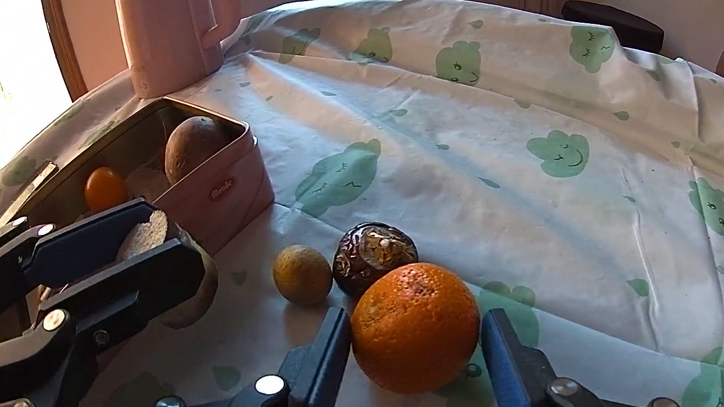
<question>Give me the range from the camera to the small brown-yellow fruit at pixel x=301, y=274. Report lengths in centimetres.</question>
<answer>13.8 cm</answer>
<question>From this photo, how wide is the orange at pixel x=414, y=323, in centimetres?</question>
<answer>4.3 cm</answer>
<question>How do the stool at pixel x=634, y=32 and the orange at pixel x=414, y=323 compare, which is closer to the camera?</question>
<answer>the orange</answer>
